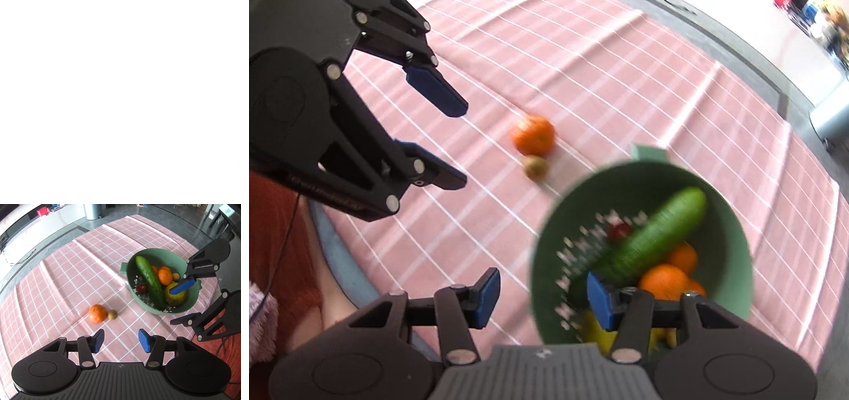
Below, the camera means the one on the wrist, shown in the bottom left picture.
will need to grip the small brown kiwi seen at (112, 314), how wide is it
Answer in mm.
=> ~26 mm
Estimate how far from the lens the grey bin seen at (92, 211) is. Answer in mm.
=> ~1068 mm
Could you tell me how far apart the green colander seen at (155, 254) and the small brown fruit seen at (176, 276) really are in mm?
=> ~91 mm
Based on this photo, what's the distance between the pink checked tablecloth seen at (67, 276) and the cucumber seen at (149, 280) in mm?
=> ~260 mm
